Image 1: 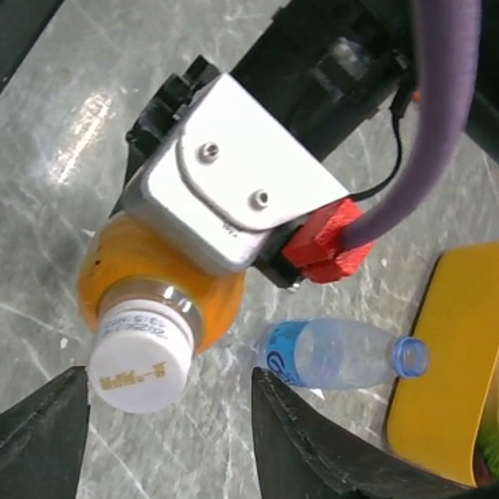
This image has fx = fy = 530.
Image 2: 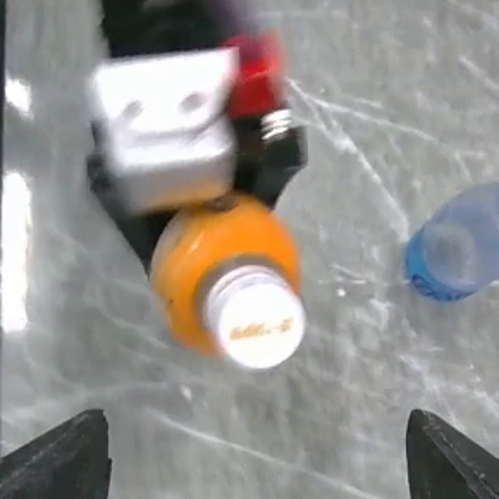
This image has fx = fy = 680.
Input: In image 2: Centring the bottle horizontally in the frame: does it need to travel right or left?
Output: Left
